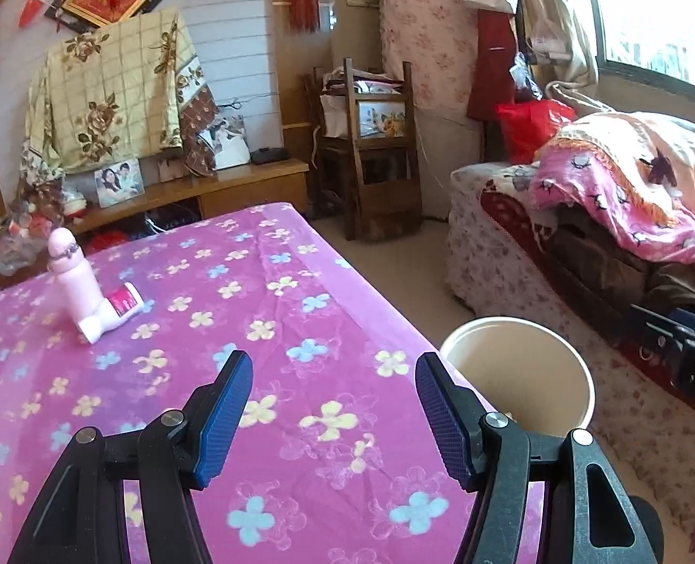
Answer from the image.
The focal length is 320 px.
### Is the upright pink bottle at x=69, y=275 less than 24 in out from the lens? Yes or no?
Yes.

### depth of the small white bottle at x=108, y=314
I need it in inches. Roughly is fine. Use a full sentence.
Measured from the camera, the small white bottle at x=108, y=314 is 14 in away.

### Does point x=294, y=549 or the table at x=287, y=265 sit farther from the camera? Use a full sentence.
Ranking point x=294, y=549 and the table at x=287, y=265 by depth, the farther comes out as the table at x=287, y=265.

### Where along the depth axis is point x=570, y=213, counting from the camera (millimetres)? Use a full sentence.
The distance from the camera to point x=570, y=213 is 548 mm.

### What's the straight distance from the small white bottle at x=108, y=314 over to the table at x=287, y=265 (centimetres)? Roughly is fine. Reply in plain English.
Straight-line distance, the small white bottle at x=108, y=314 to the table at x=287, y=265: 30 cm.

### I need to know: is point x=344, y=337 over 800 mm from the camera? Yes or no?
No.

